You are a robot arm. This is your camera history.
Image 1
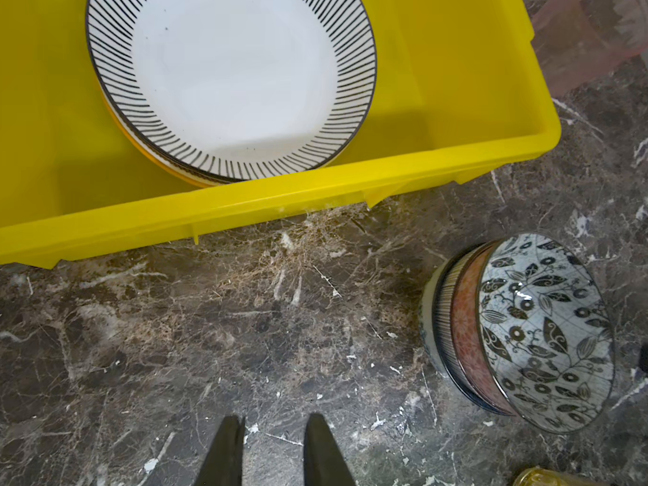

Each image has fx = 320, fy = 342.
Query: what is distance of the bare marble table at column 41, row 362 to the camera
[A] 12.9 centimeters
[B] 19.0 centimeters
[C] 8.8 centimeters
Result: [B] 19.0 centimeters
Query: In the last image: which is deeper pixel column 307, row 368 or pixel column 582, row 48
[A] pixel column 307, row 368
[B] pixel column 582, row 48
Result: [B] pixel column 582, row 48
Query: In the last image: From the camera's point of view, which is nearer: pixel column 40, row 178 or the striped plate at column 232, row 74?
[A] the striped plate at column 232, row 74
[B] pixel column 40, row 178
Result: [B] pixel column 40, row 178
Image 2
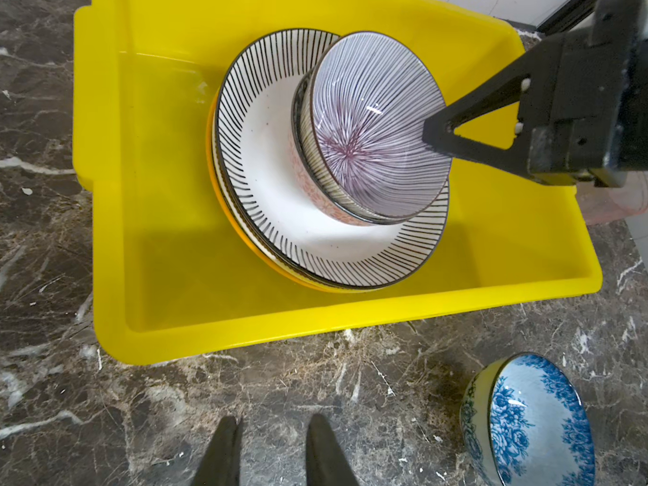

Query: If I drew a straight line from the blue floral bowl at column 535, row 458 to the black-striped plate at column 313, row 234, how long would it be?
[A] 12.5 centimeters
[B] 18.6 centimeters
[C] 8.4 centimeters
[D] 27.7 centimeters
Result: [D] 27.7 centimeters
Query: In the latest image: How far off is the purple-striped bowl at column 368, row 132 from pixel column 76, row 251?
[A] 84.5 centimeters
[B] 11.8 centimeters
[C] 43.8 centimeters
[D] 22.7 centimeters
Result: [D] 22.7 centimeters
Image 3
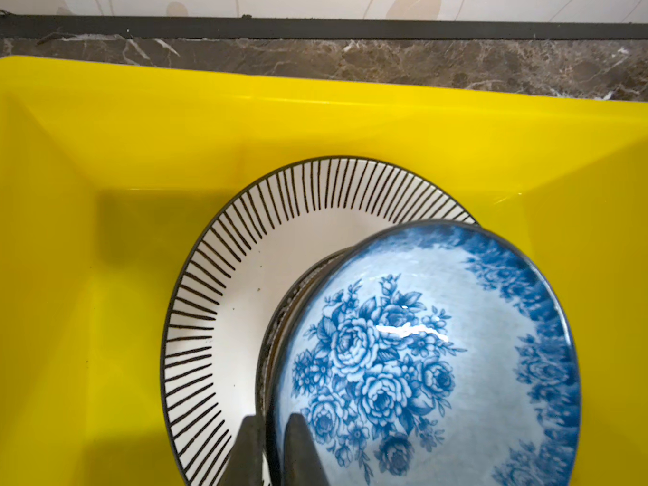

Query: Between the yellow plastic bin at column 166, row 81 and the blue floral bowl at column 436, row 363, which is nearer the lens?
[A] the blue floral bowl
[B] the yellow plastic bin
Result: [B] the yellow plastic bin
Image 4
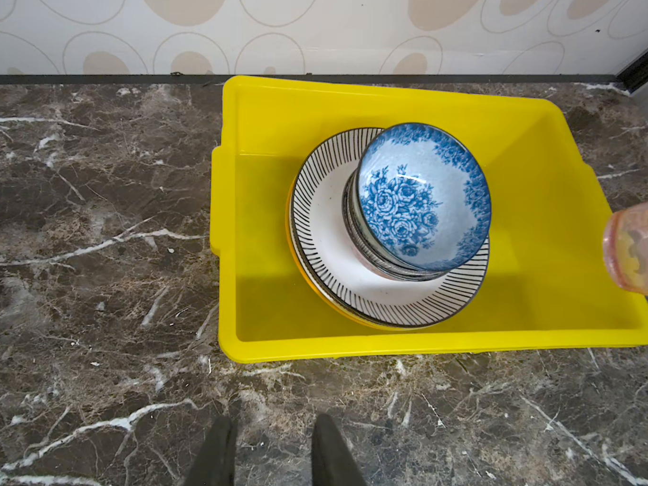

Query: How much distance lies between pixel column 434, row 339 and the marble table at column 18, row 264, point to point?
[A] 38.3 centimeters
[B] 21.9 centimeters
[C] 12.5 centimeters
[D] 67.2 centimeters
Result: [A] 38.3 centimeters
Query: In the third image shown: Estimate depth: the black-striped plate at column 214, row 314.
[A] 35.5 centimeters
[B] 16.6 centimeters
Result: [B] 16.6 centimeters
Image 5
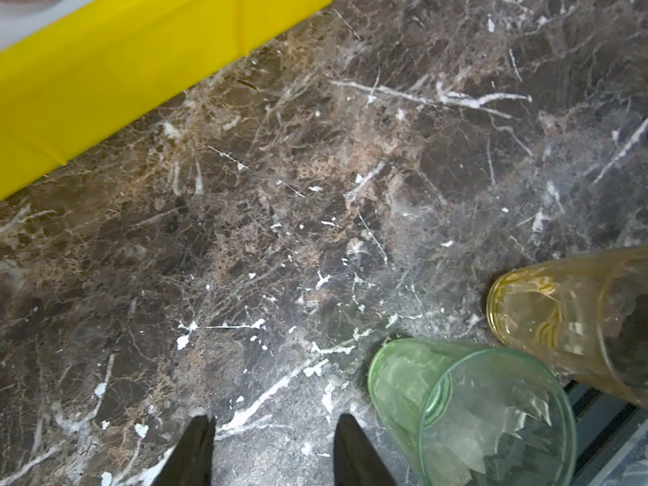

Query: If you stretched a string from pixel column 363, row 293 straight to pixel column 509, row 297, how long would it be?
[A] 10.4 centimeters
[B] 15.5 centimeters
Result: [A] 10.4 centimeters
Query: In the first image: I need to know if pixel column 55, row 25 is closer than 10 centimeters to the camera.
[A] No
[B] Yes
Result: [A] No
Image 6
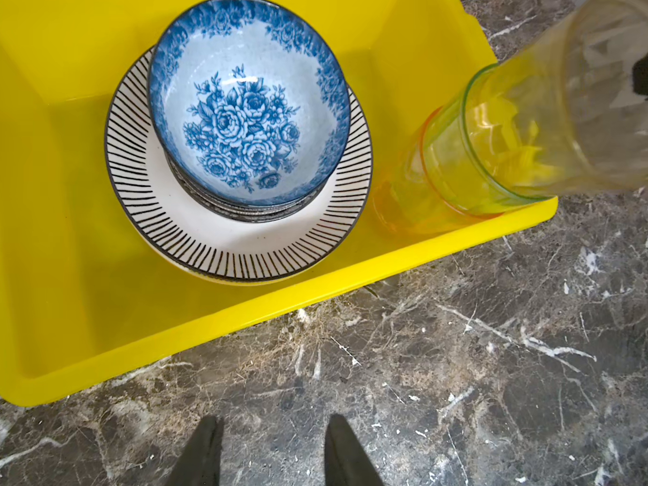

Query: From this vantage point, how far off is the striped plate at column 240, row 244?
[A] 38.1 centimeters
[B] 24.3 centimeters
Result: [B] 24.3 centimeters
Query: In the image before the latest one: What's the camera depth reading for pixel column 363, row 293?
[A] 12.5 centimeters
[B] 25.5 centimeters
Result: [B] 25.5 centimeters
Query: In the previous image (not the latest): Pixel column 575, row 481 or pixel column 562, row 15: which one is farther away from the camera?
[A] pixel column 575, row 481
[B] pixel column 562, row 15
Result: [B] pixel column 562, row 15
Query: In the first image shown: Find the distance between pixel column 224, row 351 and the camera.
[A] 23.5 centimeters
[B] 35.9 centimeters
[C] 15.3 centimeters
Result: [A] 23.5 centimeters
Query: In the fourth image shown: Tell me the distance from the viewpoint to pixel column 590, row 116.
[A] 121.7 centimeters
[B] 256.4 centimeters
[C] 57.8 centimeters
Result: [C] 57.8 centimeters
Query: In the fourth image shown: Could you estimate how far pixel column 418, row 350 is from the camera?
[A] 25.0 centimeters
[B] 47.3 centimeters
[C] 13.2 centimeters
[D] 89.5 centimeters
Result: [A] 25.0 centimeters
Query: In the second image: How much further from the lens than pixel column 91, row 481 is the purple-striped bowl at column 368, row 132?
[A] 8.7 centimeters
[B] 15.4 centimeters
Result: [A] 8.7 centimeters
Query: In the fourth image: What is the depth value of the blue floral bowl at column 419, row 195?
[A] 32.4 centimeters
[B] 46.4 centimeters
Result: [A] 32.4 centimeters
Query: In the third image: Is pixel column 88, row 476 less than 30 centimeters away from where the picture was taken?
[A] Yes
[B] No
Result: [A] Yes
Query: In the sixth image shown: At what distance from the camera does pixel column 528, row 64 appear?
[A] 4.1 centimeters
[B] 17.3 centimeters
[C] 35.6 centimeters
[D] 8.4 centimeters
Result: [B] 17.3 centimeters
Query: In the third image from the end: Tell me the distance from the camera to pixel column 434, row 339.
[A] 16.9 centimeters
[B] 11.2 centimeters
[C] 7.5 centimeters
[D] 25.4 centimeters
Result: [D] 25.4 centimeters
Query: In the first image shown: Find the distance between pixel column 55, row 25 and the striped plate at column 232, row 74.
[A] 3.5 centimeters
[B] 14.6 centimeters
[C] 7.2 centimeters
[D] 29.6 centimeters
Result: [B] 14.6 centimeters
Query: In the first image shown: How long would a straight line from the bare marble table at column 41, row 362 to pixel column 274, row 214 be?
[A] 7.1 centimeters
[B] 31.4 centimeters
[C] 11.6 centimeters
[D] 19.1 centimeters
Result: [D] 19.1 centimeters
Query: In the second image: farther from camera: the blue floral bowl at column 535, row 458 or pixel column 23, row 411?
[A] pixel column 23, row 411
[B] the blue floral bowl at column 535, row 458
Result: [B] the blue floral bowl at column 535, row 458
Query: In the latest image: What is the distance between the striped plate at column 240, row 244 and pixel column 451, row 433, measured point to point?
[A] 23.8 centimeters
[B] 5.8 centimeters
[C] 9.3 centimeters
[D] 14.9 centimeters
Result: [A] 23.8 centimeters
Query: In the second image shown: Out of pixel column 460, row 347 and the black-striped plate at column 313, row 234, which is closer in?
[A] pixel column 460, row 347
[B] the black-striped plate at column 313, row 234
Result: [B] the black-striped plate at column 313, row 234
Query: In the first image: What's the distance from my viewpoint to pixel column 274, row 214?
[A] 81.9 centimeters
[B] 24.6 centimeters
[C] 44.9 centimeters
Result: [B] 24.6 centimeters
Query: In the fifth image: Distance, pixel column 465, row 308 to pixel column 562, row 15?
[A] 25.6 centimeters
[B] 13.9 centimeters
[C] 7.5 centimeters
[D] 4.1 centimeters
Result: [A] 25.6 centimeters
